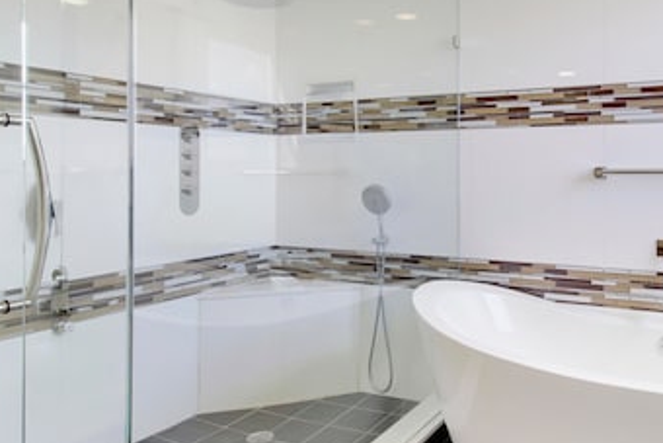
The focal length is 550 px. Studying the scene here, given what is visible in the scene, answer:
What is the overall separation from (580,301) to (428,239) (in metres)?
0.78

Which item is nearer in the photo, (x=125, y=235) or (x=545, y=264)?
(x=125, y=235)

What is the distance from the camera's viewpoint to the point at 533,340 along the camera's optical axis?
232 cm

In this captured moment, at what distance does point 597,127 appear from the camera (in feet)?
7.55

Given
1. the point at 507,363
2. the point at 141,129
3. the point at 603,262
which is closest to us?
the point at 507,363

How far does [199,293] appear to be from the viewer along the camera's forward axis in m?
2.32

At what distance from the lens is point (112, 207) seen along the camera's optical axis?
1786 millimetres

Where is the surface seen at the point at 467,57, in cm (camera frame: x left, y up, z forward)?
(-69, 84, 267)

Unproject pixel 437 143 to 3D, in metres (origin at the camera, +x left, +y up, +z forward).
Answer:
(-0.54, 0.39, 2.68)

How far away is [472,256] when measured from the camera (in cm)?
270

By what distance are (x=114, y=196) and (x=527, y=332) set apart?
66.8 inches

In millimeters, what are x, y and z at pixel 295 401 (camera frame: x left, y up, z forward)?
(132, -766, 2482)

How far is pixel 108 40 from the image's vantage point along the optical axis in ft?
6.00

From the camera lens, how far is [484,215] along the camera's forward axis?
8.71 ft

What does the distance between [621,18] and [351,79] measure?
125 centimetres

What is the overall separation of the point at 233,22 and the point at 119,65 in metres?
0.59

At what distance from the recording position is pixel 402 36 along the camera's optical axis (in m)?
2.57

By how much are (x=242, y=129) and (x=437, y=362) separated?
48.2 inches

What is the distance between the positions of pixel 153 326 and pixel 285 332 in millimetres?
677

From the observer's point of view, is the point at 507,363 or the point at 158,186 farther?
the point at 158,186

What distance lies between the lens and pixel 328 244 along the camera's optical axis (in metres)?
2.57

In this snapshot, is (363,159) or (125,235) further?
(363,159)

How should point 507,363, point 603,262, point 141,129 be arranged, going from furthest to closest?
point 603,262 > point 141,129 > point 507,363
